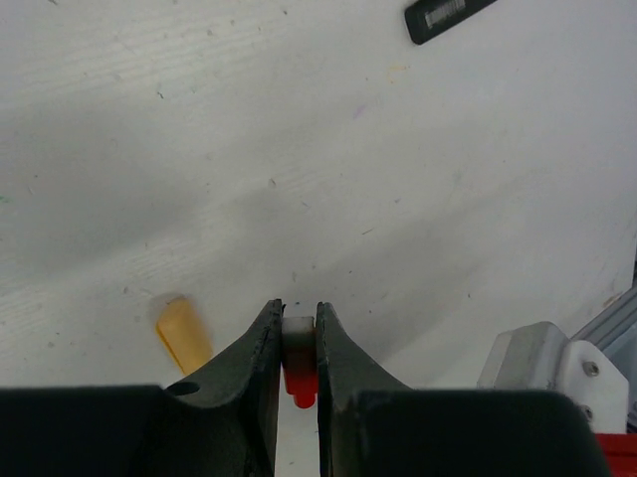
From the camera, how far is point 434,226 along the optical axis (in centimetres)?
31.1

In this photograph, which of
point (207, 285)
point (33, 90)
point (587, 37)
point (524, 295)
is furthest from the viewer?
point (524, 295)

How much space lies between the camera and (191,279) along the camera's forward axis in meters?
0.225

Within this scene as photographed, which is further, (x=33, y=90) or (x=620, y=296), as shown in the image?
(x=620, y=296)

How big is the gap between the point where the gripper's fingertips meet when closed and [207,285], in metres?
0.103

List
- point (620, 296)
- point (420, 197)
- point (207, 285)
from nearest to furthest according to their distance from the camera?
1. point (207, 285)
2. point (420, 197)
3. point (620, 296)

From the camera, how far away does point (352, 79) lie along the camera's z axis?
24.0 centimetres

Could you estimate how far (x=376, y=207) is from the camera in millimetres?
277

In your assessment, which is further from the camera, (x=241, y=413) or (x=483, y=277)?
(x=483, y=277)

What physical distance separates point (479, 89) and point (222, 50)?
0.196m

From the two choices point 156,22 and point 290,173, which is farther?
point 290,173

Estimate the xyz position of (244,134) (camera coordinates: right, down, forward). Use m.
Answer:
(-0.045, -0.060, 0.217)

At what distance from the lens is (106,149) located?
0.186m

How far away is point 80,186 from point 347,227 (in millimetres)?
159

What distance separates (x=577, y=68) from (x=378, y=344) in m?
0.303

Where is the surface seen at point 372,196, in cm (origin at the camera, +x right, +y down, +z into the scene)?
(3.3, -3.2, 27.2)

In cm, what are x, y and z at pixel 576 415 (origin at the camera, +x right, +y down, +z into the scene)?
(2.2, 1.5, 3.3)

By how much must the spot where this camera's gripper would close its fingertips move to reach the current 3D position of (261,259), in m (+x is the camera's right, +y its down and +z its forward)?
(-0.032, -0.013, 0.095)

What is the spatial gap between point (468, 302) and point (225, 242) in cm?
24.0

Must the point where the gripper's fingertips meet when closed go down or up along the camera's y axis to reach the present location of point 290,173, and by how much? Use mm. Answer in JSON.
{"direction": "up", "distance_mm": 66}

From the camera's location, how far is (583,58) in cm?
34.5

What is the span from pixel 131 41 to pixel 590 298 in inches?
21.68

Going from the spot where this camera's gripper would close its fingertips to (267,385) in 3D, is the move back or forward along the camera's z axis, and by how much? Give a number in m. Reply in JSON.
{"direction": "back", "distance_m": 0.065}

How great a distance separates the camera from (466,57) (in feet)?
0.914

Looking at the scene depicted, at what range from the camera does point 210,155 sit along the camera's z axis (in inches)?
8.31

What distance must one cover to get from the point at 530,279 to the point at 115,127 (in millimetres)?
394

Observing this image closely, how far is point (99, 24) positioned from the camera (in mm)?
171
